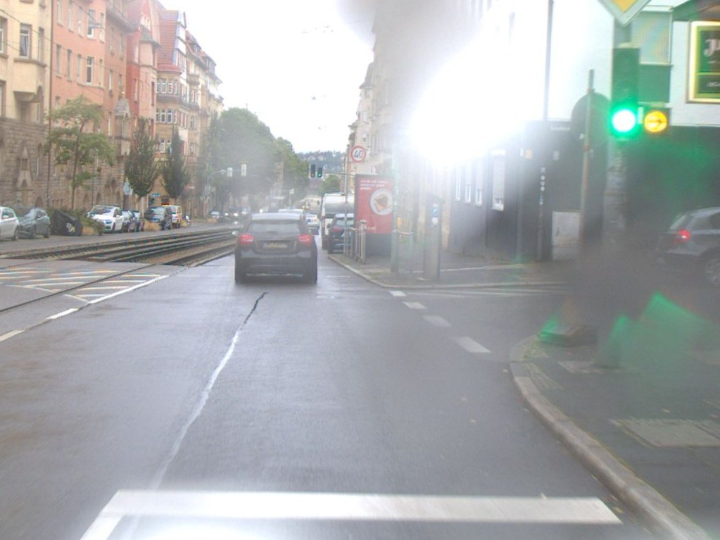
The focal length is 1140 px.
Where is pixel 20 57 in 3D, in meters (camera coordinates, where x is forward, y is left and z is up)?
(65.00, 19.63, 11.70)

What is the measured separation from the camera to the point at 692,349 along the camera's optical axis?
12498 millimetres

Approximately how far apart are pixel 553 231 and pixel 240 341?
47.6ft

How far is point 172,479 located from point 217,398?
113 inches

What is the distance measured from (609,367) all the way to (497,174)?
68.2ft

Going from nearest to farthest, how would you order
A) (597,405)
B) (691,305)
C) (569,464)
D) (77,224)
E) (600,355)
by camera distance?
(569,464), (597,405), (600,355), (691,305), (77,224)

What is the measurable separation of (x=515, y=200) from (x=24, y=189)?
46.5 m

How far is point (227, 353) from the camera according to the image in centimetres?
1249

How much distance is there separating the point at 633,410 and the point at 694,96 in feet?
12.8

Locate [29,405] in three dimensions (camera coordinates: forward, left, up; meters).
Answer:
(9.01, 2.62, -1.02)

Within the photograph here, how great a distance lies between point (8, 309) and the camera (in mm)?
16810

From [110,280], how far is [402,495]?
17611mm

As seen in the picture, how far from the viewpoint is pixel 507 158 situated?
29.9 meters

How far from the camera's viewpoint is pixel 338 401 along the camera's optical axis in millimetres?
9480

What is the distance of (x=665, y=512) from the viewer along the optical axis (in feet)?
19.5

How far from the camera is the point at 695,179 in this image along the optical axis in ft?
88.1

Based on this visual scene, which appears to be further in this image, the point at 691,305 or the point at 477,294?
the point at 477,294

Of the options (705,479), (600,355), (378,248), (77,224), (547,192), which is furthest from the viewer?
(77,224)

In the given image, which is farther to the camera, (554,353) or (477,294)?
(477,294)

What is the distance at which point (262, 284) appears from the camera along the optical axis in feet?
75.4

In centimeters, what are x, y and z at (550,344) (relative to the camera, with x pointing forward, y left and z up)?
(1276, -213, -79)

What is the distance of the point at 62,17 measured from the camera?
75849 mm

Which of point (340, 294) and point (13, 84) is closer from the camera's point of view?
point (340, 294)
